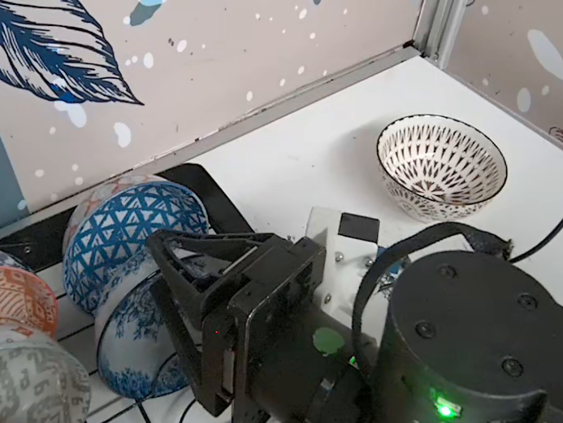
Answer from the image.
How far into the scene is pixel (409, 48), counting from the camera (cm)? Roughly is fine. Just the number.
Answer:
77
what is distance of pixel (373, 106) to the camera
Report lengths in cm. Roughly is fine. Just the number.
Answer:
66
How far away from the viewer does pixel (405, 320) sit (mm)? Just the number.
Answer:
193
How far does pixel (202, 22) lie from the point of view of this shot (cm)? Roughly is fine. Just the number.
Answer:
55
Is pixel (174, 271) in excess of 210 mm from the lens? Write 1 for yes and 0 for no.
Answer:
1
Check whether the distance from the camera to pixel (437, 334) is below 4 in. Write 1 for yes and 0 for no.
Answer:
0
